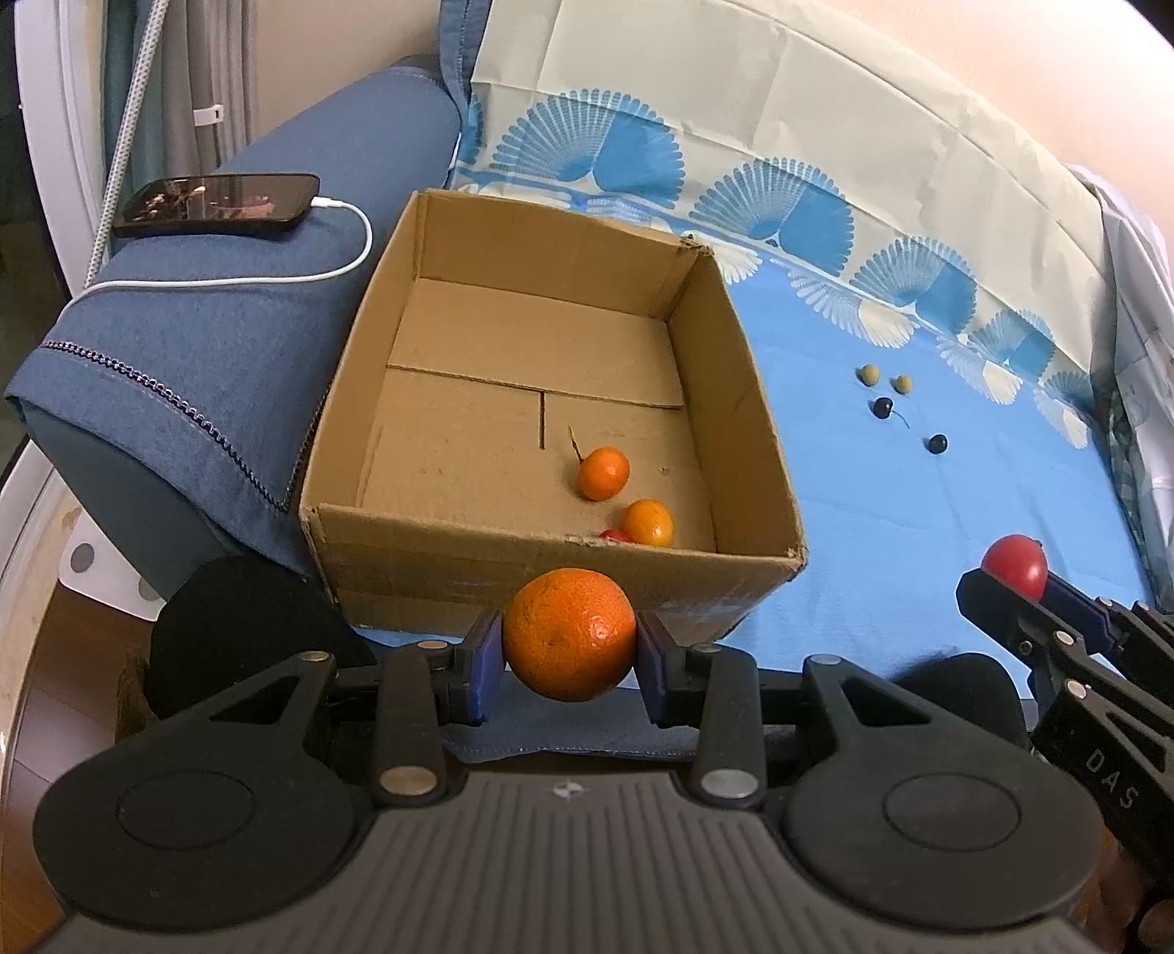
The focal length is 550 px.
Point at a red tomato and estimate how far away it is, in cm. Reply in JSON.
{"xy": [1017, 561], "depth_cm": 14.3}
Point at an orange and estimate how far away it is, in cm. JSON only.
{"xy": [569, 627], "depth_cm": 12.7}
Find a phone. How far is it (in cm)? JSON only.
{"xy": [266, 203], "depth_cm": 30.6}
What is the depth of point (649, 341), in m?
0.533
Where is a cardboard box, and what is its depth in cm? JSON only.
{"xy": [511, 326], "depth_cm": 49.9}
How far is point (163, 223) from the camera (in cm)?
27.1
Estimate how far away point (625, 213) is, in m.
0.718
